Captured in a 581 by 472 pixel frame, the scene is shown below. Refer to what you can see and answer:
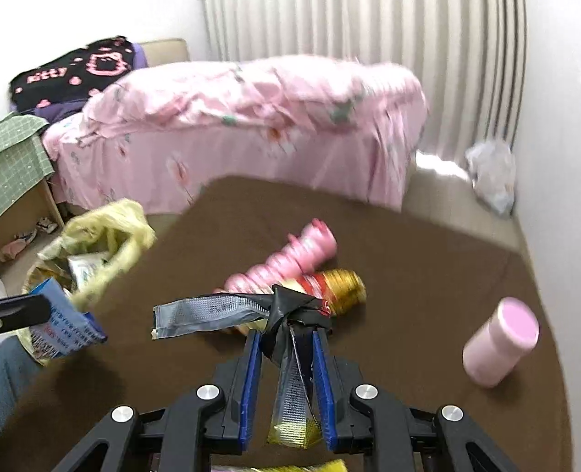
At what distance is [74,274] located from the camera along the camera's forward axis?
0.378m

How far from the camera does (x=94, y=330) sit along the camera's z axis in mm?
154

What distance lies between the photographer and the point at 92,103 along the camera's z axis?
790 millimetres

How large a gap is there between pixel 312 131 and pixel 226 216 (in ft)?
0.739

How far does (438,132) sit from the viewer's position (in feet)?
6.002

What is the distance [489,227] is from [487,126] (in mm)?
892

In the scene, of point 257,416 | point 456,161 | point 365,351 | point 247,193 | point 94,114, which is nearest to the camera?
point 257,416

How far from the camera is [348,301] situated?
24.3 cm

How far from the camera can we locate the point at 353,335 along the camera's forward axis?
23.6 centimetres

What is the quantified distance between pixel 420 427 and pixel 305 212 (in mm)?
347

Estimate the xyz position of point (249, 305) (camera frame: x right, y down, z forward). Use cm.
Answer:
(-1.8, 2.9, 11.7)

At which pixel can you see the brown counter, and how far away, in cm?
[423, 258], 33.4 cm

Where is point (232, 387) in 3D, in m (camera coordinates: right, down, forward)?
(-0.018, 0.047, 0.078)

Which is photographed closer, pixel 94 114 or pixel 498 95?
pixel 94 114

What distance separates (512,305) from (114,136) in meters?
1.056

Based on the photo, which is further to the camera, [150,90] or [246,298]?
[150,90]

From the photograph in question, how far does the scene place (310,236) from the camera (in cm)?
30.7

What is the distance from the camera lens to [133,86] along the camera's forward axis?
607 mm

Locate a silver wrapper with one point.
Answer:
(212, 314)
